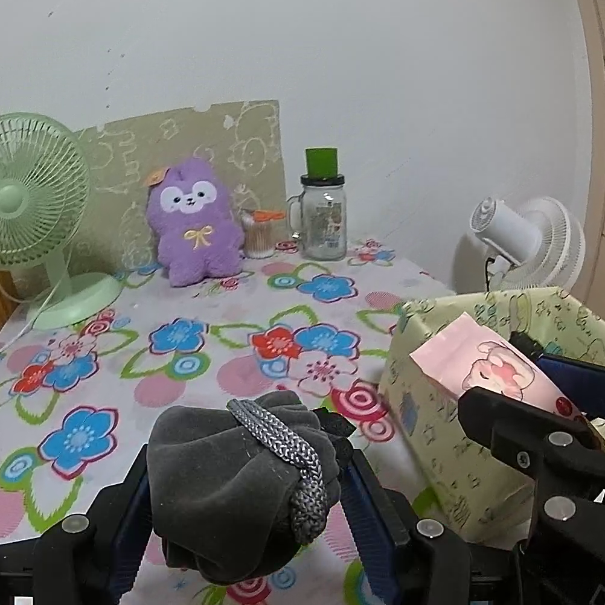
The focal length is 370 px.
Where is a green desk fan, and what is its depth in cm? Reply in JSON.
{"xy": [15, 186], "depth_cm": 35.4}
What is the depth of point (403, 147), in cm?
64.7
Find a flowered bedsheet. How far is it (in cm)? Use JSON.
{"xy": [52, 424], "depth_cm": 33.7}
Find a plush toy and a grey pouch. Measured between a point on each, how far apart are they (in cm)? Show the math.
Plush toy: pixel (192, 222), depth ≈ 54.3 cm
Grey pouch: pixel (220, 486), depth ≈ 8.9 cm
Offset in the image plane ≈ 25.2 cm
Depth offset = 54.3 - 8.9 = 45.4 cm
Distance = √(offset in the image plane² + depth offset²) = √(25.2² + 45.4²) = 51.9 cm
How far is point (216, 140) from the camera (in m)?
0.59
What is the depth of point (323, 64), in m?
0.53
